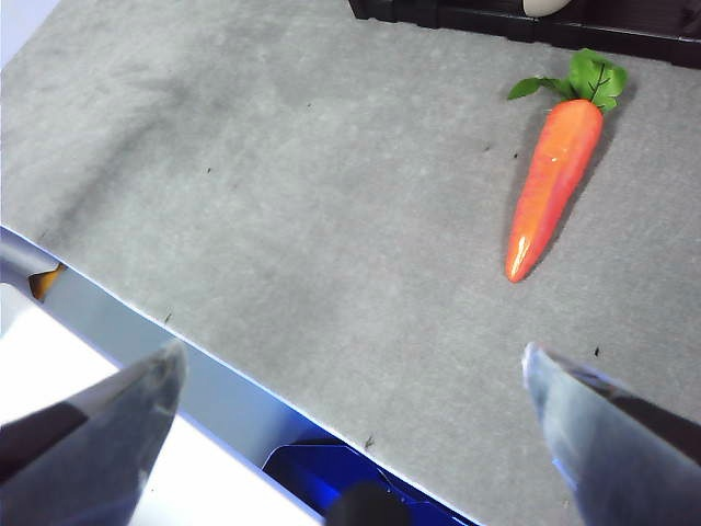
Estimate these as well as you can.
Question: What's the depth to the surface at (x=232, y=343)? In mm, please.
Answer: 412

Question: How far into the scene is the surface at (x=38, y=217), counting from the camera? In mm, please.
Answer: 566

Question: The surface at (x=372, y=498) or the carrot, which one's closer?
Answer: surface at (x=372, y=498)

